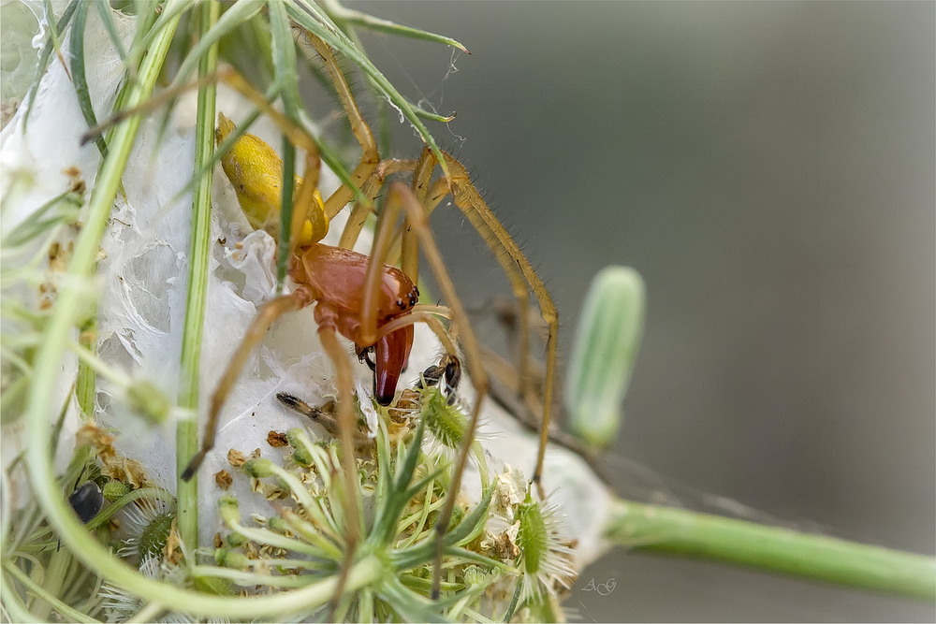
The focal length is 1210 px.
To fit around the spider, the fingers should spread 2 cm.
